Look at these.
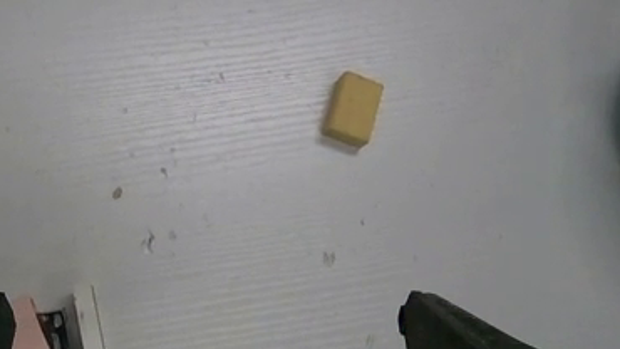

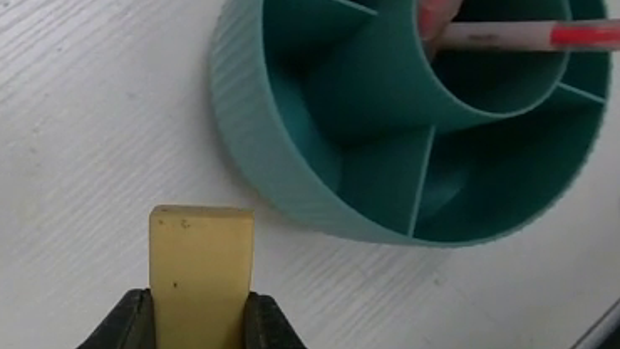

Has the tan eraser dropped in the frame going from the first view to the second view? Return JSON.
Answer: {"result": "yes"}
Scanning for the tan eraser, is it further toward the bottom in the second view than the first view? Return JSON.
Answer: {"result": "yes"}
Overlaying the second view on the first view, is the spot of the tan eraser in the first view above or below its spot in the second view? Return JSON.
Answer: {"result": "above"}
